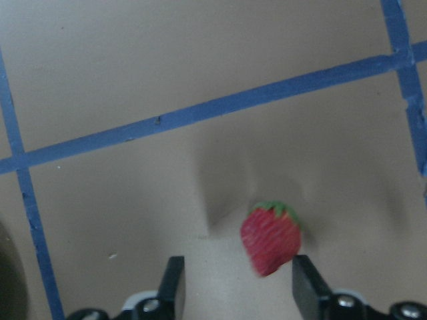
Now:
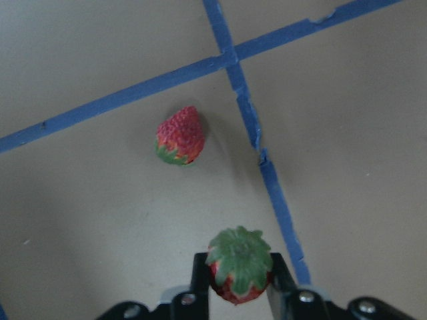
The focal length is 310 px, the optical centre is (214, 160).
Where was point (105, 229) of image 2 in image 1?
[211, 252]
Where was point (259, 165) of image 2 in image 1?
[425, 195]
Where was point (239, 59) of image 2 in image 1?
[416, 60]
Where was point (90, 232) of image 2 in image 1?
[193, 253]
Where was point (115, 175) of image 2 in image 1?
[235, 187]
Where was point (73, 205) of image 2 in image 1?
[178, 218]
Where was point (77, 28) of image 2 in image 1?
[217, 11]
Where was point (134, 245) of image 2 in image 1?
[245, 276]
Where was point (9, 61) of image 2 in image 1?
[131, 43]
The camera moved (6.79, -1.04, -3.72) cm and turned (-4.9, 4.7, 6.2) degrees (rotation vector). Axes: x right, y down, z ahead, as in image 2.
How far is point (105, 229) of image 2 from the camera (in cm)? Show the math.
Match in image 1: (211, 252)
Lens distortion: small
Without the rotation = (211, 252) rotated by (4.9, -4.7, -6.2) degrees = (194, 225)
Parallax in x = 194 − 105 = 89 px
Pixels from centre = 194 − 214 = -20 px
Depth = (focal length × move right − pixels from centre × move ahead) / parallax = (310 × 6.79 − (-20) × (-3.72)) / 89 = (2104.9 − 74.4) / 89 = 2030.5 / 89 = 22.8 cm
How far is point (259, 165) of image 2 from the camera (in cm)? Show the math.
Match in image 1: (425, 195)
Lens distortion: small
Without the rotation = (425, 195) rotated by (4.9, -4.7, -6.2) degrees = (390, 147)
Parallax in x = 390 − 259 = 131 px
Pixels from centre = 390 − 214 = 176 px
Depth = (focal length × move right − pixels from centre × move ahead) / parallax = (310 × 6.79 − 176 × (-3.72)) / 131 = (2104.9 − (-654.72)) / 131 = 2759.62 / 131 = 21.1 cm
